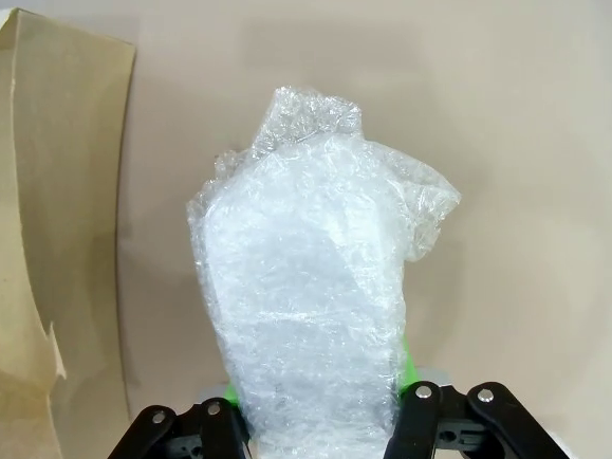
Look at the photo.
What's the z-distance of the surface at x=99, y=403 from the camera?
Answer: About 17.6 centimeters.
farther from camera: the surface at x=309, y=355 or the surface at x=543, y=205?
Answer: The surface at x=543, y=205.
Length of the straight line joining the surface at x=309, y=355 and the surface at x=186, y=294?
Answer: About 11.3 centimeters.
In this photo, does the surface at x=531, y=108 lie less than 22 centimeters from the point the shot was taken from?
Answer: Yes.
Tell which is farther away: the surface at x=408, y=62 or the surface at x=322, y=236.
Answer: The surface at x=408, y=62.
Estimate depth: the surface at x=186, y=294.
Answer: About 19.3 centimeters.
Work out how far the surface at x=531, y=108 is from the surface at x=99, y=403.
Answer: About 27.6 centimeters.
